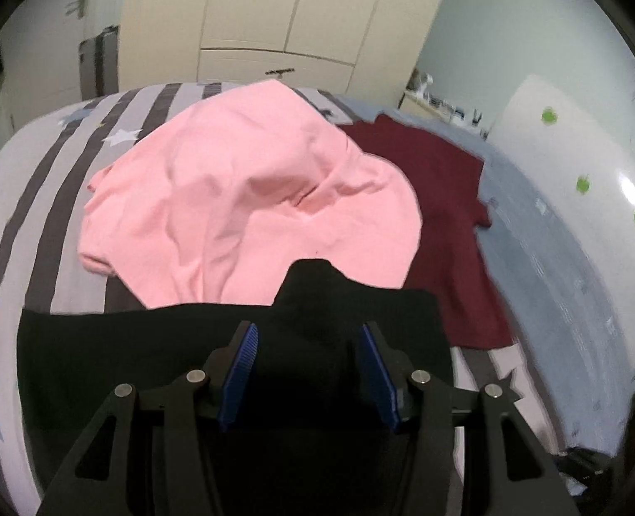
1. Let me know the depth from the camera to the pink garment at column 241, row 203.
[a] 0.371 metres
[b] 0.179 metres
b
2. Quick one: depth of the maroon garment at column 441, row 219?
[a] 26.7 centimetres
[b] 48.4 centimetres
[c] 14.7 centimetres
a
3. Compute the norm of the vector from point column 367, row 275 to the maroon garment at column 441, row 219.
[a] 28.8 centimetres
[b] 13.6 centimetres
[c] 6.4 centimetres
b
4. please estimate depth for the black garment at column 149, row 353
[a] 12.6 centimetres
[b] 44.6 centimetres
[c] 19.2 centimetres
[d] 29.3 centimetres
a
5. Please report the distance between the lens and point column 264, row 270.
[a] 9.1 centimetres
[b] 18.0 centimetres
b
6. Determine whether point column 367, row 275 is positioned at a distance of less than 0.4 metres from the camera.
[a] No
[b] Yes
b
